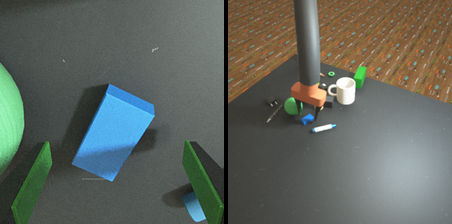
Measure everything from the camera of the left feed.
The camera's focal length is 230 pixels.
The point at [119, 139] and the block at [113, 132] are 0.004 m apart.
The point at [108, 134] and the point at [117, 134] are 0.004 m apart.
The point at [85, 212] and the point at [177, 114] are 0.091 m apart.
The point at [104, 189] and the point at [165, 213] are 0.042 m apart.
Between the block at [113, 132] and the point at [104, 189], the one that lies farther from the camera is the point at [104, 189].
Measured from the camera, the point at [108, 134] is 0.104 m away.
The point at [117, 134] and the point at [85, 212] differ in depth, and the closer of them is the point at [117, 134].
